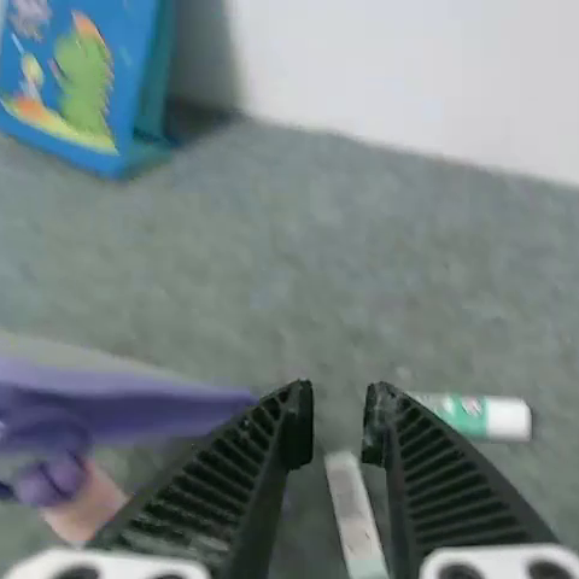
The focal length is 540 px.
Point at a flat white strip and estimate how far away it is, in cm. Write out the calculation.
Position in the image: (352, 520)
Edge pixels: (336, 520), (373, 512)
Apparent span = √((373 - 336)² + (520 - 512)²) = 38 px
True span ≈ 1.7 cm
Depth = focal length · true span / apparent span = 540 · 1.7 / 38 = 24.2 cm
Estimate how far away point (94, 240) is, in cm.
43.3
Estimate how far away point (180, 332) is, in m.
0.359
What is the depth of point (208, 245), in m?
0.421
